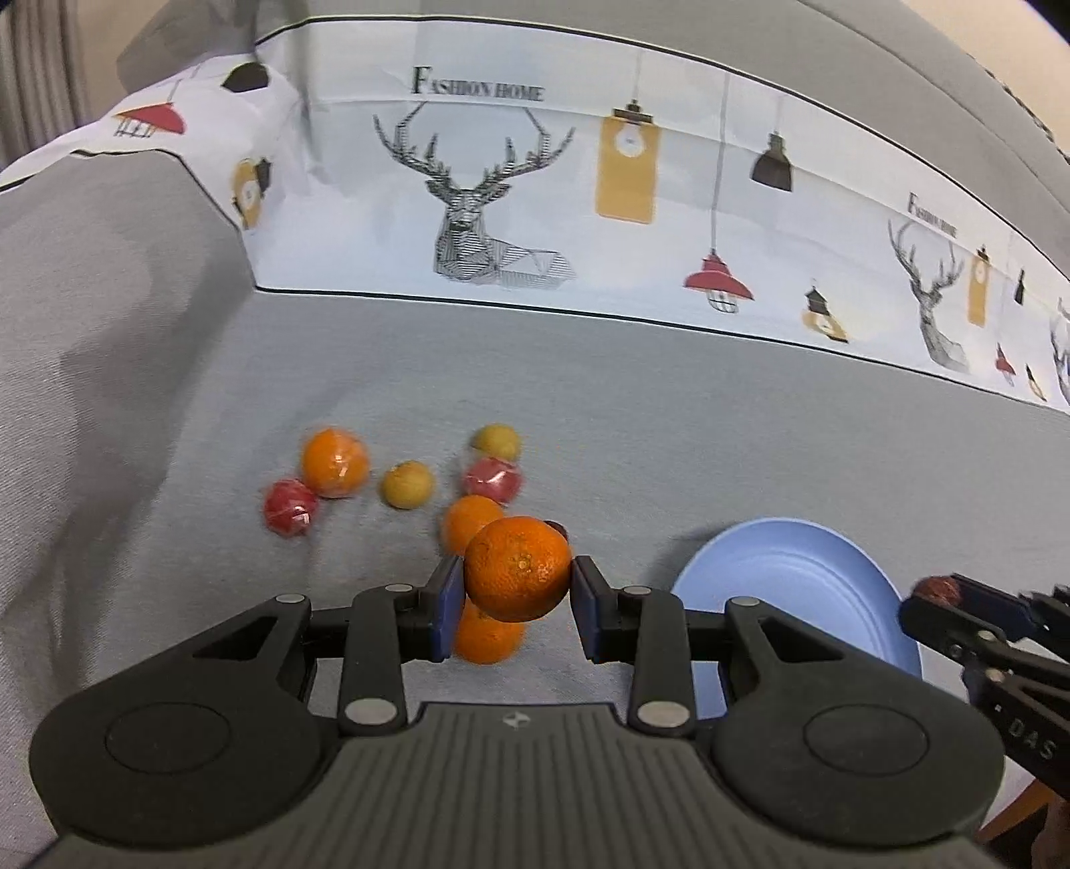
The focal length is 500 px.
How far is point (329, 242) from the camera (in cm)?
40.1
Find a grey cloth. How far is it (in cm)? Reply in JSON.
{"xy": [669, 428], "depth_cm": 34.7}
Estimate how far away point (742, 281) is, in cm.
46.3
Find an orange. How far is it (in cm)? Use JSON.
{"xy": [519, 569], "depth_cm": 14.0}
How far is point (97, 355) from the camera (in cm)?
17.8
